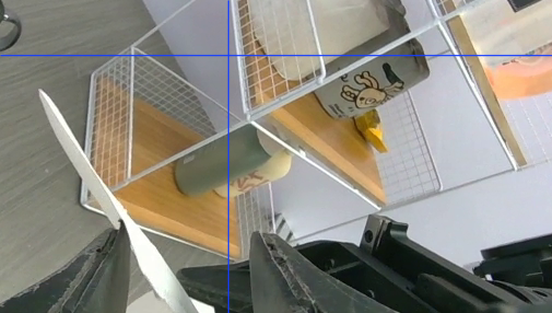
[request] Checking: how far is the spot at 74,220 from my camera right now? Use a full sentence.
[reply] The spot at 74,220 is at a depth of 19.9 inches.
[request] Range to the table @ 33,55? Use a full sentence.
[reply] The distance from the camera to the table @ 33,55 is 21.3 inches.
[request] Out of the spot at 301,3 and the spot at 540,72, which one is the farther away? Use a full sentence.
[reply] When the spot at 301,3 and the spot at 540,72 are compared by camera distance, the farther is the spot at 540,72.
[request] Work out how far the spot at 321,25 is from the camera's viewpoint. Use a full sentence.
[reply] The z-distance from the camera to the spot at 321,25 is 17.9 inches.
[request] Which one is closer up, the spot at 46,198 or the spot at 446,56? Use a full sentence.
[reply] Looking at the spot at 46,198 and the spot at 446,56, the camera sits closer to the spot at 46,198.
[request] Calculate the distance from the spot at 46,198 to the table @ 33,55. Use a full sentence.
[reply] A straight line from the spot at 46,198 to the table @ 33,55 would be 7.3 inches long.
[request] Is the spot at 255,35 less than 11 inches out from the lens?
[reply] No
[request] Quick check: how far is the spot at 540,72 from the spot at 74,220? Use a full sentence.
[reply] The 3D distance between the spot at 540,72 and the spot at 74,220 comes to 20.9 inches.
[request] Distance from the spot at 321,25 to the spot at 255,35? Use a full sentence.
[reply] distance from the spot at 255,35 to the spot at 321,25 is roughly 2.6 inches
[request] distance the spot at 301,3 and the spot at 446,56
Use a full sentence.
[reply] Taking depth into account, the spot at 301,3 and the spot at 446,56 are 14.8 inches apart.
